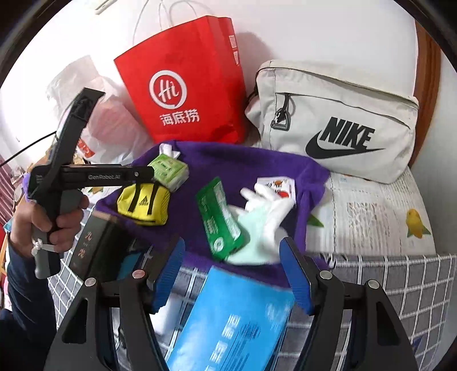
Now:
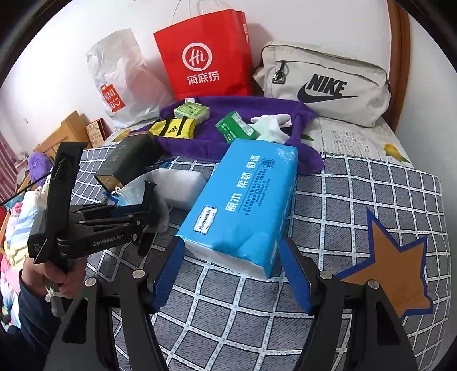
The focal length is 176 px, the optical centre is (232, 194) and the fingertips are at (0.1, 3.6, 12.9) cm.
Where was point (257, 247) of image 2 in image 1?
out of view
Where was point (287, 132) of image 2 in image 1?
[289, 225]
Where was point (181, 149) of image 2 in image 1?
[153, 239]
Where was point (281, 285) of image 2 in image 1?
out of view
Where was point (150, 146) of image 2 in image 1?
[118, 230]
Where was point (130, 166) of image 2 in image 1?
[99, 263]
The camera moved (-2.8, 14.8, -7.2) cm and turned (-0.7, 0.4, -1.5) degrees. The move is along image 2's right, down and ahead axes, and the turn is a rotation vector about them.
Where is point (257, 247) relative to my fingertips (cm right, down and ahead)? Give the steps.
Same point in image 1: out of view, so can't triangulate
Estimated depth: about 13.6 cm
Right of the camera: about 2.0 cm
Down from the camera: about 4.3 cm
From the fingertips = (right, down, depth) - fingertips = (2.0, 4.3, 13.6) - (0.1, 3.6, 12.9) = (1.9, 0.7, 0.7) cm
Is that point where the fingertips would close? yes
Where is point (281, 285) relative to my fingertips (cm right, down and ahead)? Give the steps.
Same point in image 1: out of view, so can't triangulate
Estimated depth: about 15.3 cm
Right of the camera: about 4.9 cm
Down from the camera: about 9.1 cm
From the fingertips = (right, down, depth) - fingertips = (4.9, 9.1, 15.3) - (0.1, 3.6, 12.9) = (4.8, 5.5, 2.4) cm
Is that point where the fingertips would close? no
